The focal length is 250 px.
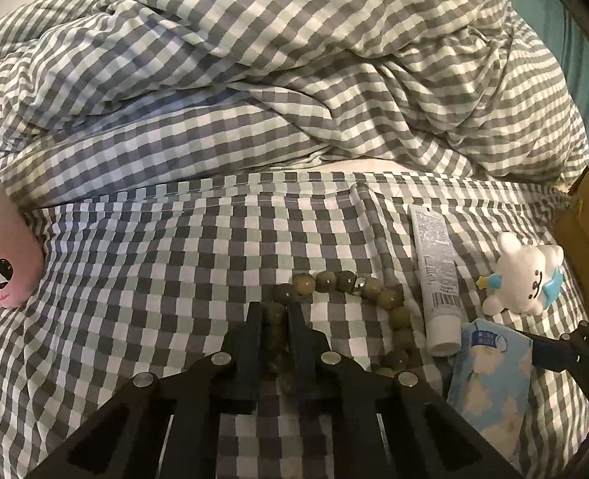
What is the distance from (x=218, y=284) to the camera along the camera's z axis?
13.2cm

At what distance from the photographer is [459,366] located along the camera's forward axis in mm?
93

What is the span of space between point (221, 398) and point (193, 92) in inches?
7.87

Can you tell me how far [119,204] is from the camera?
16.6cm

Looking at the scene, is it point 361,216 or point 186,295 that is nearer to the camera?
point 186,295

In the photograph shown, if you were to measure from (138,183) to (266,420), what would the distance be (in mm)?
185

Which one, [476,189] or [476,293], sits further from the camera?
[476,189]

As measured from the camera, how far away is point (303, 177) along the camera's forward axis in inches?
7.54

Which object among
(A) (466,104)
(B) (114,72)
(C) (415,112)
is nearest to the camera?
(B) (114,72)

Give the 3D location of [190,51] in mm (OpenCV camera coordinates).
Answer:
(-62, -121, 119)

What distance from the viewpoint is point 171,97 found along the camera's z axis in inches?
6.27

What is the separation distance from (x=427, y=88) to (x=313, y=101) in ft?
0.368

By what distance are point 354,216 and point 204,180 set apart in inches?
4.53

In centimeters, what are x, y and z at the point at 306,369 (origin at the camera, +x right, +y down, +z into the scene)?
(0.5, 4.2, 7.5)

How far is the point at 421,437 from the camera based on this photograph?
0.044m

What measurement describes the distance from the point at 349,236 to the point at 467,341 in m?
0.096

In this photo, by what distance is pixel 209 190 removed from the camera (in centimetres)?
17.9

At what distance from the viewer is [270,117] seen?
0.585 feet

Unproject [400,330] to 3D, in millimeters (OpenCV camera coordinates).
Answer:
(56, 47, 119)

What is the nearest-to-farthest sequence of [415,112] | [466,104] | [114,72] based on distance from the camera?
1. [114,72]
2. [466,104]
3. [415,112]

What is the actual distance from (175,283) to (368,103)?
20.8 centimetres

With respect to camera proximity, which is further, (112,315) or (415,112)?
(415,112)

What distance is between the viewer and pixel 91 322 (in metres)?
0.107
